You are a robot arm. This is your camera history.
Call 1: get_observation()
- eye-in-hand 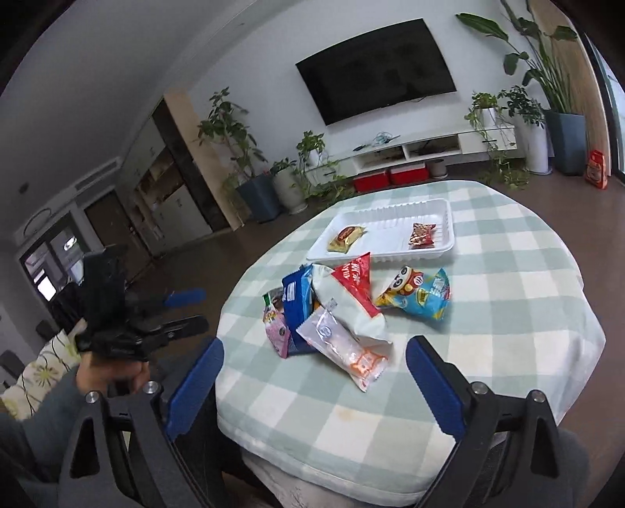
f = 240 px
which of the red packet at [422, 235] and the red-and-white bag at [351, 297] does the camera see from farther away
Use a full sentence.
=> Given the red packet at [422, 235] and the red-and-white bag at [351, 297], the farther one from the lens is the red packet.
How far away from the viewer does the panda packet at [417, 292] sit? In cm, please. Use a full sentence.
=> Looking through the camera, the panda packet at [417, 292] is about 26.2 centimeters away.
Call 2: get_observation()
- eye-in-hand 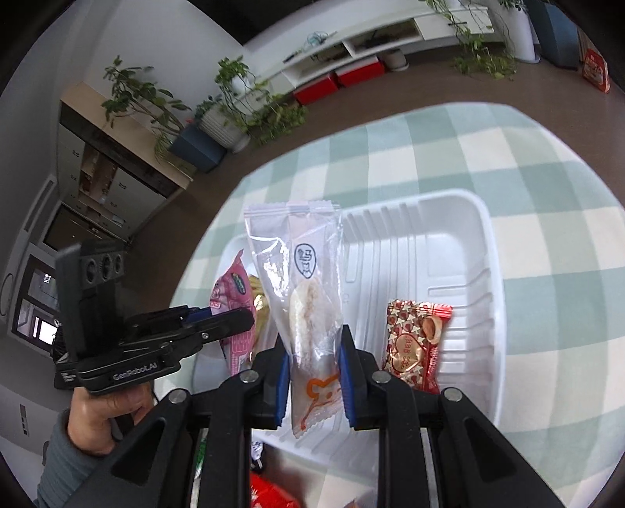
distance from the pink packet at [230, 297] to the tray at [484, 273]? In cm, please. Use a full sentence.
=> Going straight from the pink packet at [230, 297] to the tray at [484, 273] covers 18.1 centimeters.
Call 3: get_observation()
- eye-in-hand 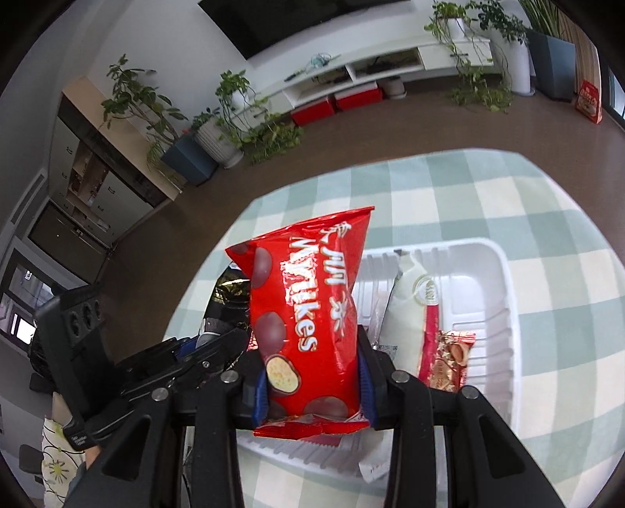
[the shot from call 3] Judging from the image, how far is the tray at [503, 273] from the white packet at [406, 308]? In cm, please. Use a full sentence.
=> Going straight from the tray at [503, 273] to the white packet at [406, 308] covers 8.7 centimeters.
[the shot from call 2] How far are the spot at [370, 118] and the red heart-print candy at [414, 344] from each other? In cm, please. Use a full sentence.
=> distance from the spot at [370, 118] to the red heart-print candy at [414, 344] is roughly 131.4 centimeters
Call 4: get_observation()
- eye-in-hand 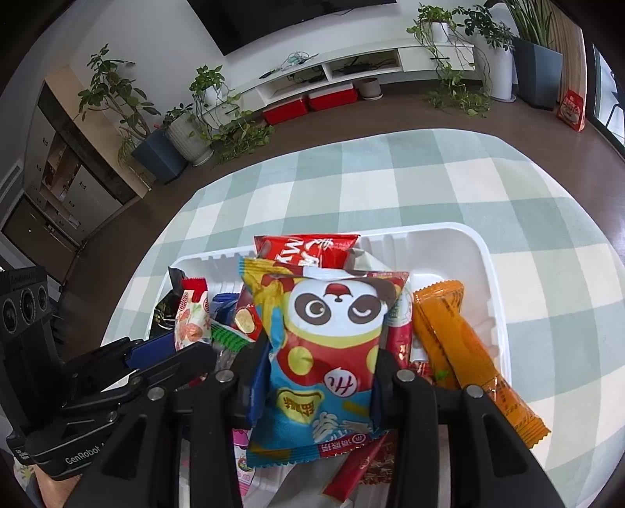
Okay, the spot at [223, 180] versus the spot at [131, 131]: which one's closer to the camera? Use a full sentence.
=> In the depth comparison of the spot at [223, 180] and the spot at [131, 131], the closer one is the spot at [223, 180].
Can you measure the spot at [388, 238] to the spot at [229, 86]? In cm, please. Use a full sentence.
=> A string stretched from the spot at [388, 238] to the spot at [229, 86] would measure 208.8 centimeters.
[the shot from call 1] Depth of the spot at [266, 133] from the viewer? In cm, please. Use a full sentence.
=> The spot at [266, 133] is at a depth of 231.5 centimeters.
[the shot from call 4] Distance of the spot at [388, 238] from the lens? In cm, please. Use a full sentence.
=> The camera sees the spot at [388, 238] at a depth of 13.5 centimeters.
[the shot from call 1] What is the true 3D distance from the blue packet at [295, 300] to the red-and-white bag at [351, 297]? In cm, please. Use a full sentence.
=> Taking depth into account, the blue packet at [295, 300] and the red-and-white bag at [351, 297] are 7.6 centimeters apart.
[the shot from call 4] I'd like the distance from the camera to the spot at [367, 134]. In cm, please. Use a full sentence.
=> The camera sees the spot at [367, 134] at a depth of 112.8 centimeters.
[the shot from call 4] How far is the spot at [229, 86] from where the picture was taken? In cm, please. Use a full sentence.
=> Relative to the camera, the spot at [229, 86] sits at a depth of 142.1 centimeters.
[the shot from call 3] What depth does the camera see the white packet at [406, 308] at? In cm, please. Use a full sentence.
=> The range from the camera to the white packet at [406, 308] is 15.8 centimeters.
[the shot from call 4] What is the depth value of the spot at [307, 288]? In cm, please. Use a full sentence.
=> From where the picture was taken, the spot at [307, 288] is about 9.0 centimeters away.
